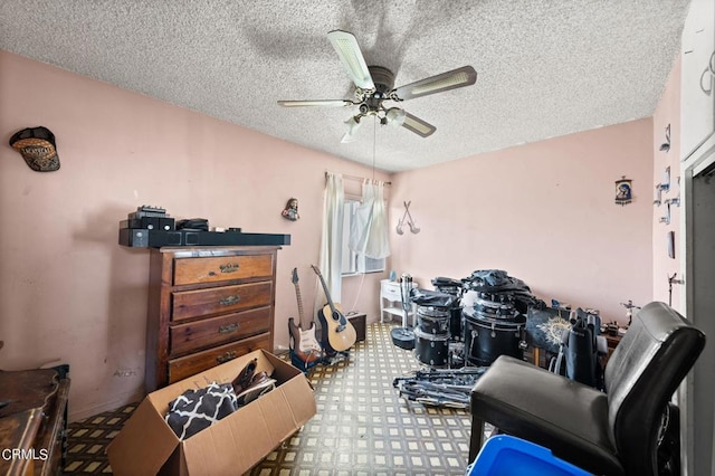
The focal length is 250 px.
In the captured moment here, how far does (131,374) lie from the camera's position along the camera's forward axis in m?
1.90

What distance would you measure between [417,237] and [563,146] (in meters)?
1.93

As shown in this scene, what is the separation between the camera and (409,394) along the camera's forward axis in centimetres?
203

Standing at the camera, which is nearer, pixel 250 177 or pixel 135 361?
pixel 135 361

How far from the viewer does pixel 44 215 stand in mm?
1586

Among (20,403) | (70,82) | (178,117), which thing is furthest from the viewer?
(178,117)

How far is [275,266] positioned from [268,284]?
6.1 inches

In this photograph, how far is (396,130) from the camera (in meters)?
2.47

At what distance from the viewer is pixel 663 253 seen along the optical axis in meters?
1.78

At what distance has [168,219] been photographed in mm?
1628

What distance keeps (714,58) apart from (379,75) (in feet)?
4.43

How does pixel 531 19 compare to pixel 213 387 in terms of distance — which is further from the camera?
pixel 213 387

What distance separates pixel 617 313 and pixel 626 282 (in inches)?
11.5

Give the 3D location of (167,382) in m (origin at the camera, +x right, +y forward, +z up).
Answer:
(-1.18, 1.58, -0.90)

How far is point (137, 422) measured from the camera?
52.1 inches

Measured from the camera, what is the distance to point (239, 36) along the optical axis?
1338 millimetres

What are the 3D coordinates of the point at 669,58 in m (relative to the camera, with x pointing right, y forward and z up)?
(1.74, 1.42, 1.00)

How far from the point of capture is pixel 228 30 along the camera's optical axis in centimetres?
130

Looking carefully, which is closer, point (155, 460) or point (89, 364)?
point (155, 460)

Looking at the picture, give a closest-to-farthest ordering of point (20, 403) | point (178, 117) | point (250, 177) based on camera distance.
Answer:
1. point (20, 403)
2. point (178, 117)
3. point (250, 177)

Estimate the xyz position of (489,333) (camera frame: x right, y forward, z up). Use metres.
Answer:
(1.19, 2.29, -0.86)

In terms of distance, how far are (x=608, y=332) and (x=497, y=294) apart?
2.77 ft

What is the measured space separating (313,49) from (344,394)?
2.42 metres
